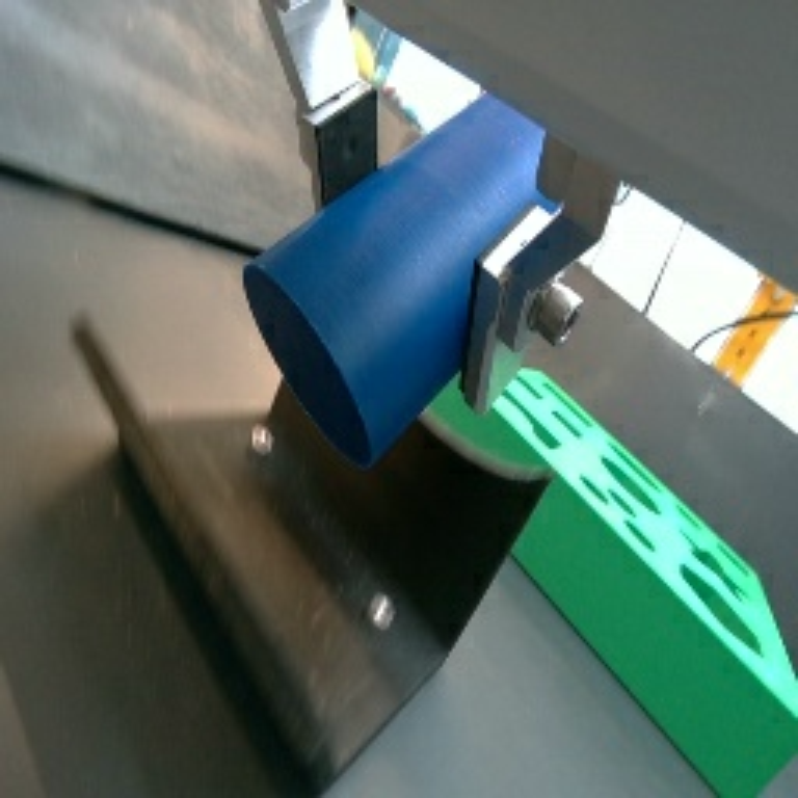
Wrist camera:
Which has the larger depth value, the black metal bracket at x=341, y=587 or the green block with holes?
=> the green block with holes
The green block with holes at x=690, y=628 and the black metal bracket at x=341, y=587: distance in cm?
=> about 18.9 cm
